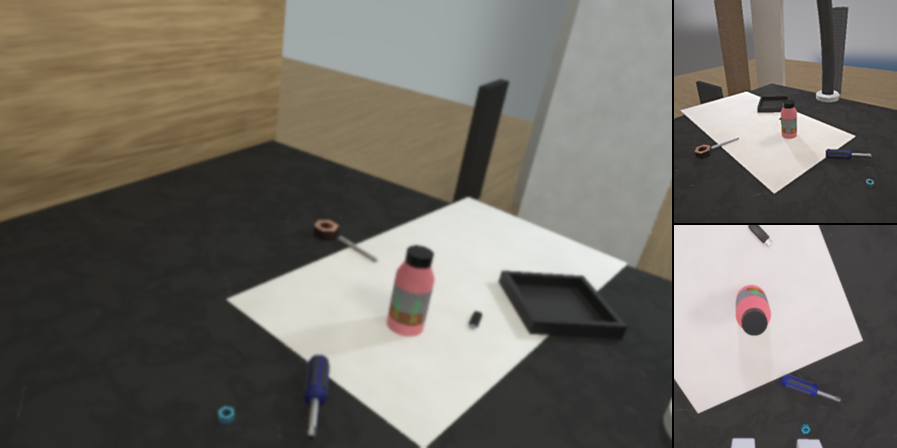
I need the actual distance from the bottle @ x=752, y=310 to the plug @ x=759, y=233, not the on-screen one.
[a] 0.116 m
[b] 0.060 m

a

Report the depth value at the bottle @ x=752, y=310.
[a] 1.075 m
[b] 0.754 m
[c] 0.529 m
[d] 0.372 m

d

How big is the depth gap between the point at x=895, y=420 and the plug @ x=759, y=233?
[a] 0.091 m
[b] 0.253 m
[c] 0.424 m
[d] 0.151 m

d

